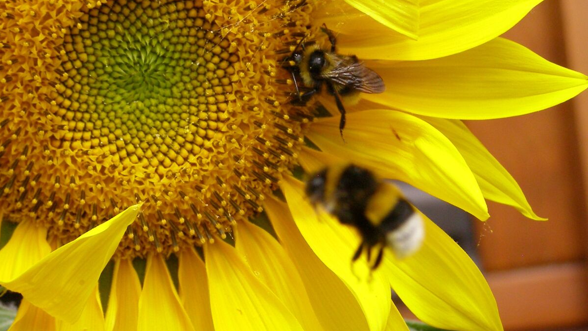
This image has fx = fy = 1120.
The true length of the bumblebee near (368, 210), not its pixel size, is 1.9 centimeters.
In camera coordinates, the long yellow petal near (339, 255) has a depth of 18.3 centimeters.
